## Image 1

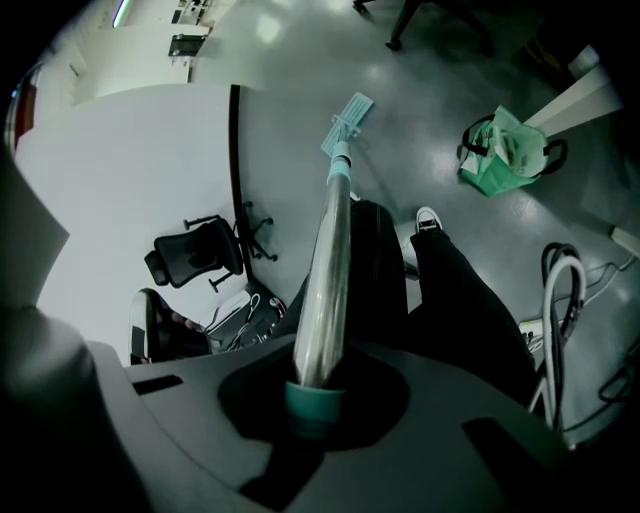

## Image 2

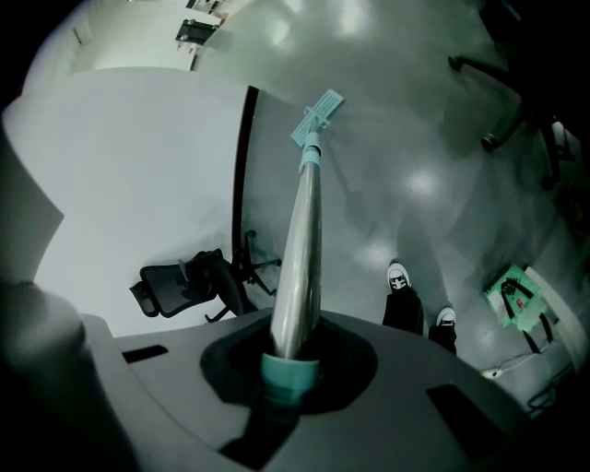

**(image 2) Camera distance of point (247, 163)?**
840 mm

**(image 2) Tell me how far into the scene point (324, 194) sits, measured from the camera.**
621 mm

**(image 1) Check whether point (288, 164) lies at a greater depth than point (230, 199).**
no

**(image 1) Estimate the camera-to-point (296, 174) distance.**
750 mm

